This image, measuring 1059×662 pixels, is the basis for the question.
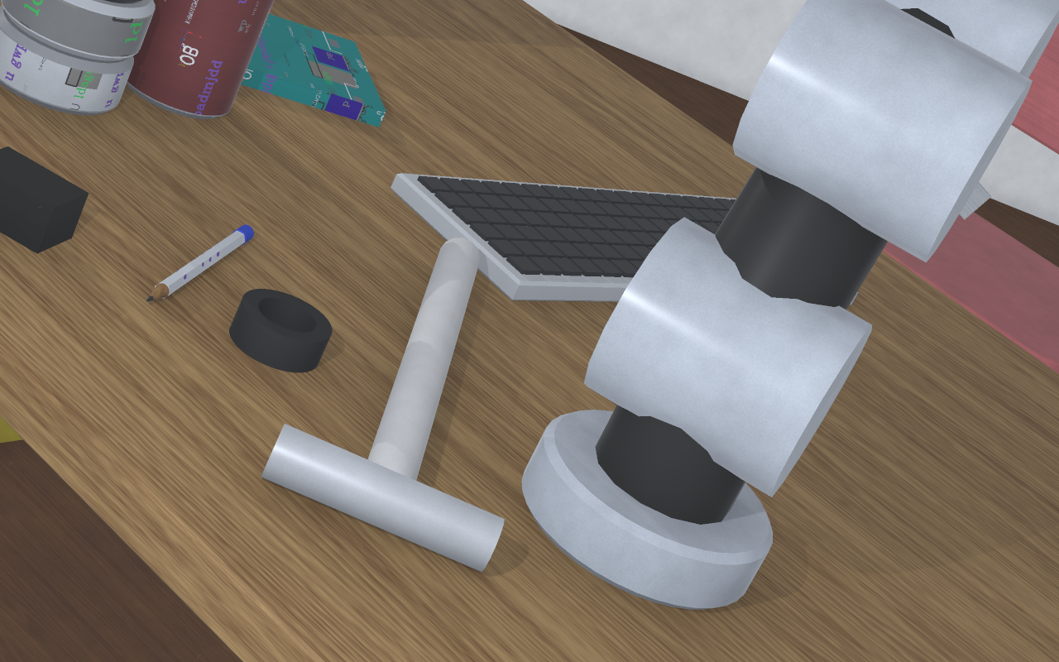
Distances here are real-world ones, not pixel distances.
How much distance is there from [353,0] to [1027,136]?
3653 millimetres

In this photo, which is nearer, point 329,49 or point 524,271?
point 524,271

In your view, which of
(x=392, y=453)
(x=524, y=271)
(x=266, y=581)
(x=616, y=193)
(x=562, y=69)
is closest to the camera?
(x=266, y=581)

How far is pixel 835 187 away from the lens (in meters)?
0.95

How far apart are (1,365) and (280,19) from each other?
0.59m

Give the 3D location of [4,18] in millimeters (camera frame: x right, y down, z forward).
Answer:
(-305, -182, 1190)

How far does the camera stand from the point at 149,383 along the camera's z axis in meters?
0.97

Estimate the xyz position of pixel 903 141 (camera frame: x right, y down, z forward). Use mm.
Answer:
(168, -85, 922)

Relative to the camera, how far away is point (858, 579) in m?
1.11

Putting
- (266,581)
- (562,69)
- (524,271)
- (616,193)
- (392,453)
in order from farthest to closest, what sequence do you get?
(562,69), (616,193), (524,271), (392,453), (266,581)

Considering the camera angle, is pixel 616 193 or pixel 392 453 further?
pixel 616 193

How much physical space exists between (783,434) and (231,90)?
1.611 ft

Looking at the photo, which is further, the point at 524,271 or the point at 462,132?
the point at 462,132

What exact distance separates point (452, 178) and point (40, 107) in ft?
0.91

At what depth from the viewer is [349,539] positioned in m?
0.92

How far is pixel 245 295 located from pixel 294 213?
0.17 meters

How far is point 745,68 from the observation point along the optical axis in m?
4.87

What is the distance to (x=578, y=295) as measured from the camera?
1.28m

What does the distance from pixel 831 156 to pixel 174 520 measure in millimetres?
338

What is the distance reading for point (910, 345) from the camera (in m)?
1.48

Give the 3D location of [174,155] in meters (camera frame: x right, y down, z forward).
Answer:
(-0.210, -0.104, 1.213)

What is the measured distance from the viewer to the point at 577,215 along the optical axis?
1.36 metres

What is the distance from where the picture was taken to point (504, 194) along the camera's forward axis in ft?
4.41
